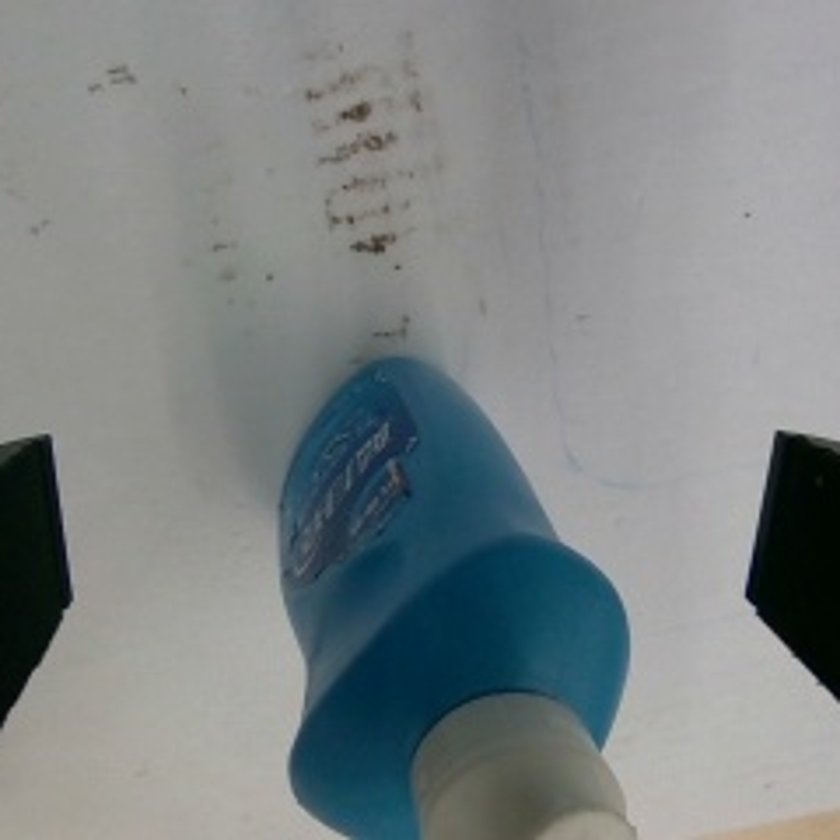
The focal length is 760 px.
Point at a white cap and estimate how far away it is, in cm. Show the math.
Location: (512, 778)
Edges: (414, 766), (603, 766)
Size in the image = 603 - 414 = 189 px
Real size ≈ 3.0 cm
Depth = focal length · real size / size in the image = 760 · 3.0 / 189 = 12.1 cm
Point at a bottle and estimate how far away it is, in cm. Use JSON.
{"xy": [463, 628], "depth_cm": 13.7}
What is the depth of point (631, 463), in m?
0.31
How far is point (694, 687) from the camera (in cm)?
34.7
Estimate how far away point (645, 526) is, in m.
0.32
